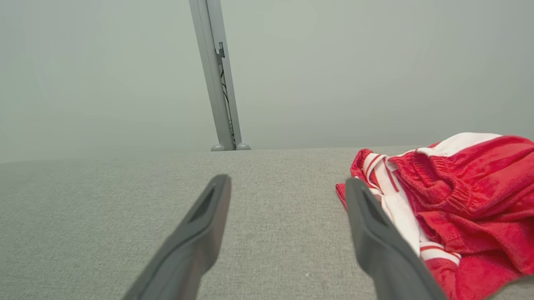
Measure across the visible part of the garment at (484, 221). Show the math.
Actual size: about 15.1 cm
Endpoints: (452, 137), (508, 281)
Apparent size = sqrt((508 - 452)^2 + (281 - 137)^2) = 155 px
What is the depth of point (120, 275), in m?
0.265
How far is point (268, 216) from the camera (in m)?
0.321
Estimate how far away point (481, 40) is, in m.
0.611
